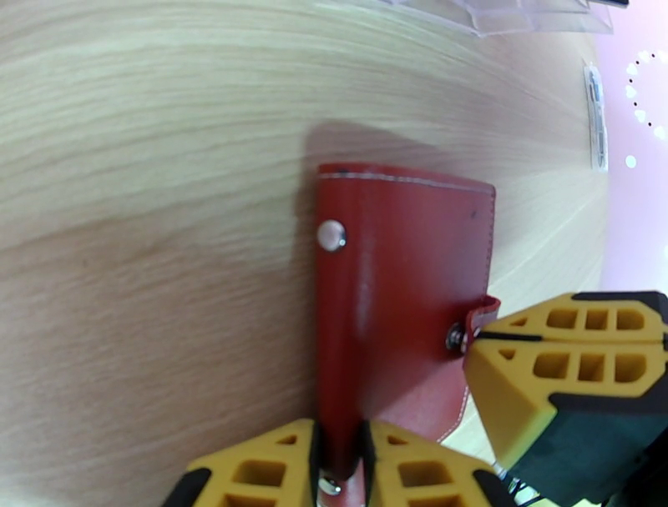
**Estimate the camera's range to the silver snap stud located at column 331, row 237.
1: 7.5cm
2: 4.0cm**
1: 7.5cm

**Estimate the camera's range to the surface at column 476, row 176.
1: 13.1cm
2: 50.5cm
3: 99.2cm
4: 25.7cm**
1: 13.1cm

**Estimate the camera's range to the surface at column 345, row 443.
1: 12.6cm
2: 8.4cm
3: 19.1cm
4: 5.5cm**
2: 8.4cm

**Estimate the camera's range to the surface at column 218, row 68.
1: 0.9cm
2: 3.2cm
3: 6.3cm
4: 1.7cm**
3: 6.3cm

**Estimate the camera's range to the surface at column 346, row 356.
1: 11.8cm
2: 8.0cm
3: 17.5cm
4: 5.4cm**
2: 8.0cm

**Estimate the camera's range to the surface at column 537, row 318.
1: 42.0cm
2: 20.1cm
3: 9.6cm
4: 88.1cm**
3: 9.6cm

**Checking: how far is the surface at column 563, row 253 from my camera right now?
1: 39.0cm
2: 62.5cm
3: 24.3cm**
3: 24.3cm

